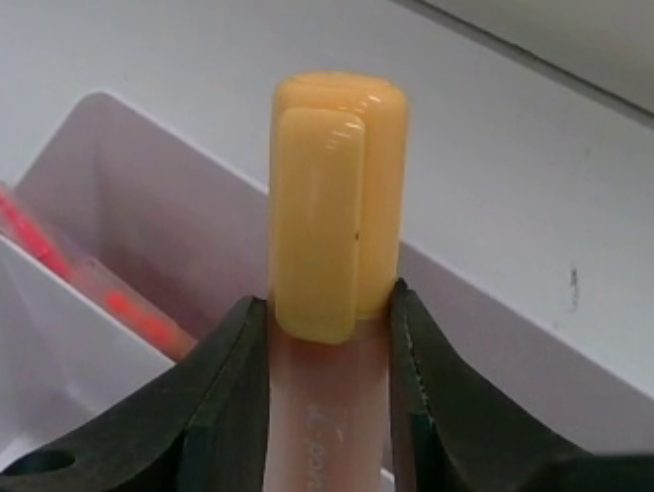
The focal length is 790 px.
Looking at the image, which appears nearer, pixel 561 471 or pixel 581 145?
pixel 561 471

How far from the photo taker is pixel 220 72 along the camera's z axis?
1.397 feet

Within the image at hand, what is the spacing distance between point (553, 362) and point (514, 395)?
0.063 feet

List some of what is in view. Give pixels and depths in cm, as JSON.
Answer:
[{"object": "orange marker", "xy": [337, 225], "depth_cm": 12.9}]

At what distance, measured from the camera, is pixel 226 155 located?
1.292ft

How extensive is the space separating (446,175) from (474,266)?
0.180 ft

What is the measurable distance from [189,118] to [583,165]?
0.208 m

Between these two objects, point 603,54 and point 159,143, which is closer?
point 159,143

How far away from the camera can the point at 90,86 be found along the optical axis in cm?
41.4

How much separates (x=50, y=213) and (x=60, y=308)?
0.033 meters

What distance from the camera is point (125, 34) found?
1.434ft

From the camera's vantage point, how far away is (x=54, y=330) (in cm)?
27.1

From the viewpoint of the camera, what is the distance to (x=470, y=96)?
430 mm

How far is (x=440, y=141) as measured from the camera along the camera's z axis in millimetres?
410

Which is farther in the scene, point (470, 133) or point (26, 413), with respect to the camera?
point (470, 133)

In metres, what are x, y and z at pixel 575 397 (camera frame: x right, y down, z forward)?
(0.065, 0.040, 0.204)

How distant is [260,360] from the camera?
0.396 ft

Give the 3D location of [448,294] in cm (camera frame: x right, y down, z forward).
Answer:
(3.3, 1.3, 20.9)
